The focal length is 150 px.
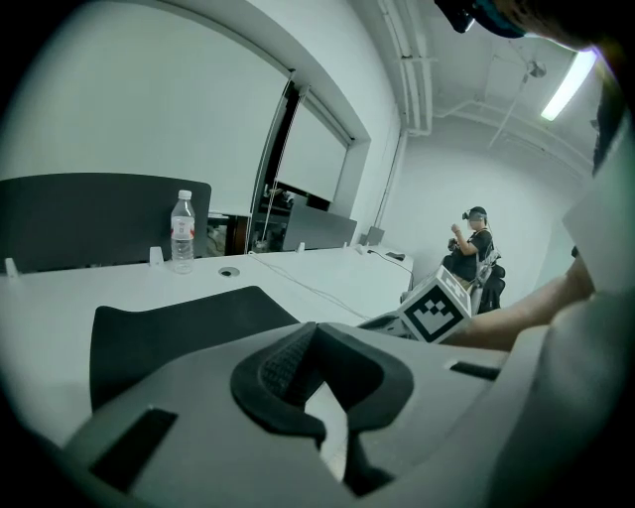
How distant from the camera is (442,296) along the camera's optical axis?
138 mm

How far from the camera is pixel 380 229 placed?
2.163 metres

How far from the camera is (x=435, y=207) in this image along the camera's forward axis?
1968mm

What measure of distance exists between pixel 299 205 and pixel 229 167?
1.196 ft

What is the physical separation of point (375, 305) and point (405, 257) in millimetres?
1759

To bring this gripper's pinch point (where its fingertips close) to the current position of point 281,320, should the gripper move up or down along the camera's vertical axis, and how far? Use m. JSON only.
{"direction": "down", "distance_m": 0.103}

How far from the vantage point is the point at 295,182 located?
38.19 inches

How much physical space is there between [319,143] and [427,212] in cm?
203.3

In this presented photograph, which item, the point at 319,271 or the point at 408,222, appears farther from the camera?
the point at 408,222

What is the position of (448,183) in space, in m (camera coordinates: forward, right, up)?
(1.792, 2.079, 1.082)

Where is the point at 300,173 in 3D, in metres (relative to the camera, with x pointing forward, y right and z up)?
(0.973, -0.117, 0.547)

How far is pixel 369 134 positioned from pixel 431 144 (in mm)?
1738

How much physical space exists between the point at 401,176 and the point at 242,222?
2.537m

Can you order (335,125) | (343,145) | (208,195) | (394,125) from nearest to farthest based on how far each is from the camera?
1. (208,195)
2. (335,125)
3. (343,145)
4. (394,125)

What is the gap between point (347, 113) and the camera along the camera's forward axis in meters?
0.886

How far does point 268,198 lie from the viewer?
33.25 inches

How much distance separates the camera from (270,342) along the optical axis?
0.076 m

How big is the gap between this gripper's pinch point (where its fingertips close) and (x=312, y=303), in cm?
32.5

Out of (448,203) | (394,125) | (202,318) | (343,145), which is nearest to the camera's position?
(202,318)

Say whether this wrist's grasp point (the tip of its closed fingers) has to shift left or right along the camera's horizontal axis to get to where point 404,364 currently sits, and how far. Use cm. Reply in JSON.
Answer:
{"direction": "right", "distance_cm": 3.1}

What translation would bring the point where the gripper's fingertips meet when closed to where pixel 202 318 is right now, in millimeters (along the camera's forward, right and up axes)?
(133, -235, -82)

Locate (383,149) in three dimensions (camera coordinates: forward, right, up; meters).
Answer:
(1.509, 0.796, 1.227)

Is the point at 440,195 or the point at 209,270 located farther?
the point at 440,195

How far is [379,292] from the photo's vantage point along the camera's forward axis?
0.615 m

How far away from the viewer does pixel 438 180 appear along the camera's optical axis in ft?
6.156

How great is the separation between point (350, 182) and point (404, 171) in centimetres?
156.0

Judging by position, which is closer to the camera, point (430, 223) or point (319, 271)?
point (319, 271)
